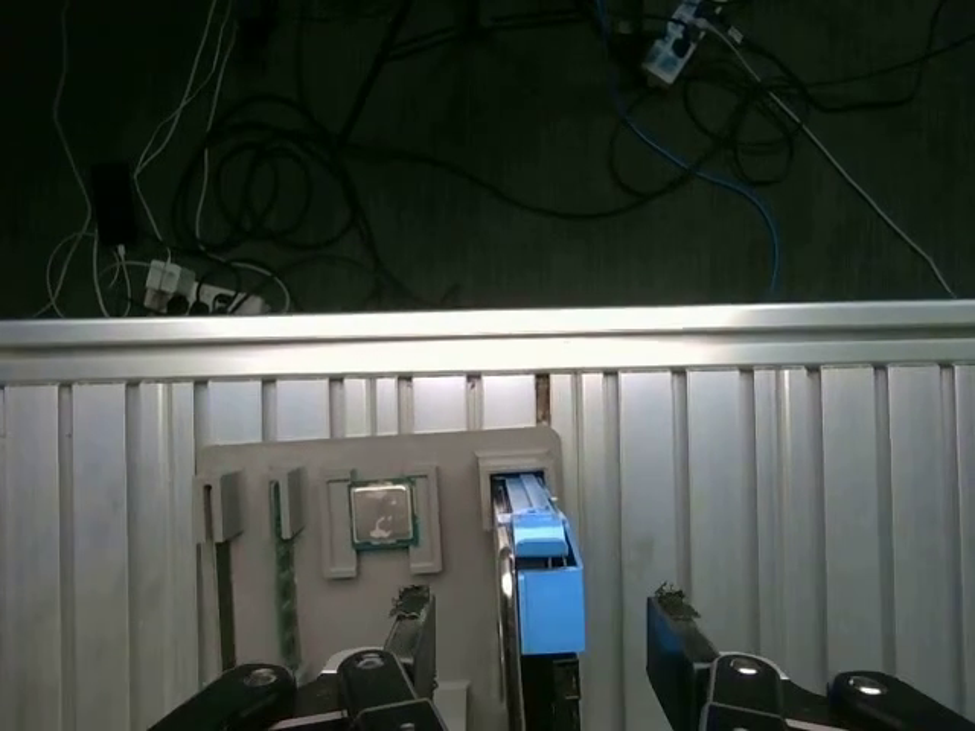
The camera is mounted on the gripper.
What does the chip at x=381, y=515 measure across? Reply in plain English.
I'd say 3.4 centimeters.
Who's closer to the camera, the disk at x=533, y=527 or the thin green memory stick at x=282, y=564? Reply in plain English.
The disk is the nearer one.
Find the distance between the ribbed aluminium worktop at x=792, y=501 and the camera. Reply in plain English.
I'd estimate 34.7 centimeters.
How far are the chip at x=381, y=515 and the ribbed aluminium worktop at x=792, y=501 from each other? Reply in plain English.
Straight line: 23.5 centimeters.
